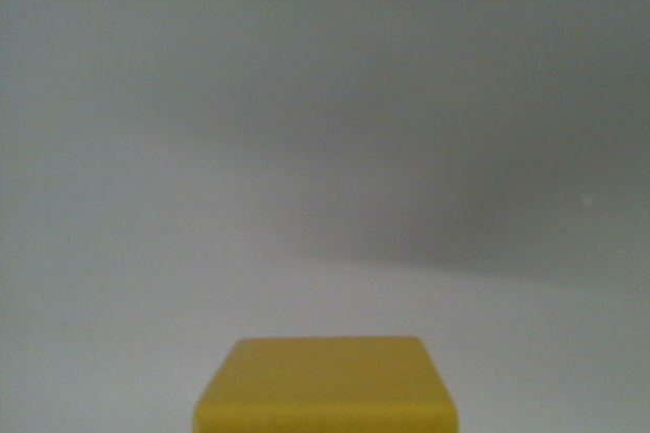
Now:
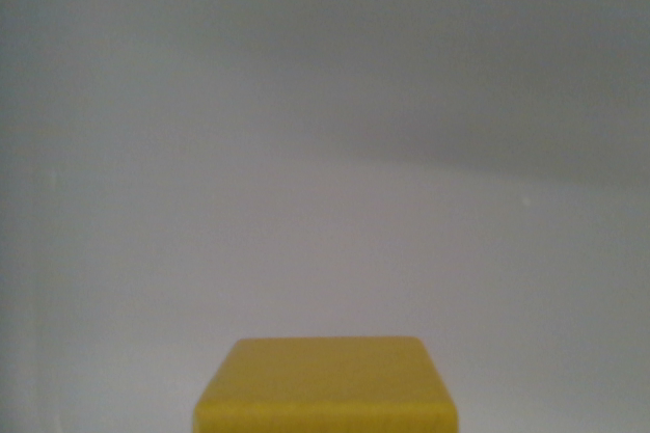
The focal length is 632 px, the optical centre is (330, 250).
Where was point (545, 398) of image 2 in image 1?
out of view
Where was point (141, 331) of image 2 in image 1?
[75, 369]
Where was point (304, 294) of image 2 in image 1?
[291, 320]
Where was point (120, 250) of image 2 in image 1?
[46, 262]
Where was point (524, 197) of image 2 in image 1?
[587, 192]
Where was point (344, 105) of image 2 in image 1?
[344, 67]
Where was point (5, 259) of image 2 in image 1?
out of view
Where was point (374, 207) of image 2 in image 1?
[384, 205]
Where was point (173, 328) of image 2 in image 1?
[118, 365]
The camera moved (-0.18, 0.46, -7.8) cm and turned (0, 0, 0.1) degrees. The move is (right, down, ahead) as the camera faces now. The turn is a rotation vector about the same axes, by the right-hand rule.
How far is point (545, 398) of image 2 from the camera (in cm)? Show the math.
Match in image 1: out of view, so can't triangulate
Estimated depth ≈ 32.1 cm
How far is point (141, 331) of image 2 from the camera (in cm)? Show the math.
Match in image 1: (75, 369)
Lens distortion: small
Corrected for the turn = (75, 369) rotated by (0, 0, -0.1) degrees = (75, 369)
Shift in x = 75 − 141 = -66 px
Pixels from centre = 75 − 330 = -255 px
Depth = (focal length × move right − pixels from centre × move ahead) ÷ shift = (632 × (-0.18) − (-255) × (-7.8)) ÷ (-66) = (-113.76 − 1989) ÷ (-66) = -2102.76 ÷ (-66) = 31.9 cm
